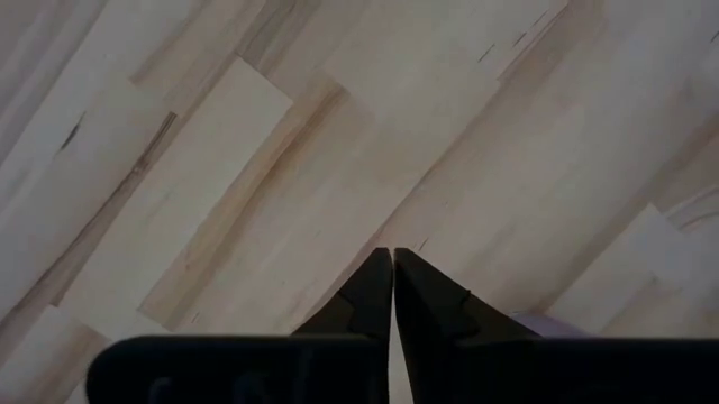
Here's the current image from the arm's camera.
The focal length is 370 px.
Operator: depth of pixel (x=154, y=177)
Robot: about 22.5 centimetres
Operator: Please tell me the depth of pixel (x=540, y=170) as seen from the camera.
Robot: about 24.3 centimetres
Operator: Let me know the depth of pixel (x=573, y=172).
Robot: about 24.5 centimetres
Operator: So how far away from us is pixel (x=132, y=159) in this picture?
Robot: about 22.1 centimetres
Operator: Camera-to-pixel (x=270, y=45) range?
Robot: about 21.3 centimetres
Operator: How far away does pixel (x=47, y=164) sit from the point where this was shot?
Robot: about 21.8 centimetres
